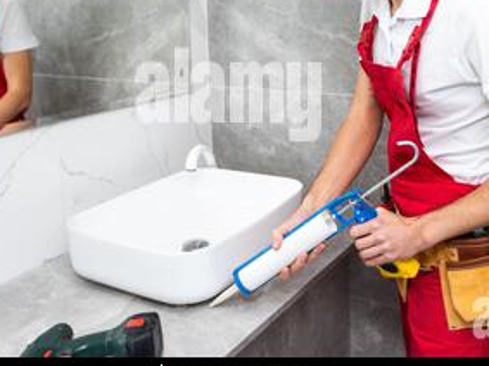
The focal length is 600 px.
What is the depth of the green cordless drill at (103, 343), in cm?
100.8
